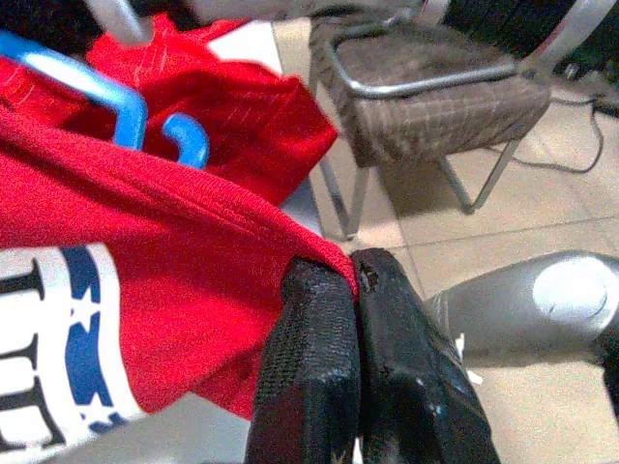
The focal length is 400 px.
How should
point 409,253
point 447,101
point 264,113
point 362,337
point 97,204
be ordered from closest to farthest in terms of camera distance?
point 362,337, point 97,204, point 264,113, point 447,101, point 409,253

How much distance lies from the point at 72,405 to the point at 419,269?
1003 millimetres

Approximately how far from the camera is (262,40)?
34.2 centimetres

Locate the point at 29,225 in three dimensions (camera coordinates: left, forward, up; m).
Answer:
(0.079, 0.109, 0.002)

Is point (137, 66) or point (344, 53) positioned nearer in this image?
point (137, 66)

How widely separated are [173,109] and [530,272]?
30.9cm

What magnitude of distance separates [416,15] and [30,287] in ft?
0.630

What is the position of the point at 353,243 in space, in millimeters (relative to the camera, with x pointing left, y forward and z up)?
(-111, 1097, -28)

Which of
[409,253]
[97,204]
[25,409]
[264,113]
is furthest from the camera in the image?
[409,253]

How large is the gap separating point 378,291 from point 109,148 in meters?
0.068

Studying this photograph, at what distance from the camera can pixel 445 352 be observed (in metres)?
0.064

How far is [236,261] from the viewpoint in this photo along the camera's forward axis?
0.106 m

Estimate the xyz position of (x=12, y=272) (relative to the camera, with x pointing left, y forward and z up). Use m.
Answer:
(0.097, 0.124, -0.012)

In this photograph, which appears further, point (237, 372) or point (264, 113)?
point (264, 113)

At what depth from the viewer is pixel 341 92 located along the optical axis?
774mm

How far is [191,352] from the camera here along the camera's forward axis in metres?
0.122

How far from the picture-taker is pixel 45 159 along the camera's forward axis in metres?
0.095

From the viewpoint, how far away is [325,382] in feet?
0.186

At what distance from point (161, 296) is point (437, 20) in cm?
16.8

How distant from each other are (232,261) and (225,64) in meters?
0.191

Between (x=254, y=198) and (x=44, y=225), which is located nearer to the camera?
(x=254, y=198)

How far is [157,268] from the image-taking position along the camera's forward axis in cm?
11.8

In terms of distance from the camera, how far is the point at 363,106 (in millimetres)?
731
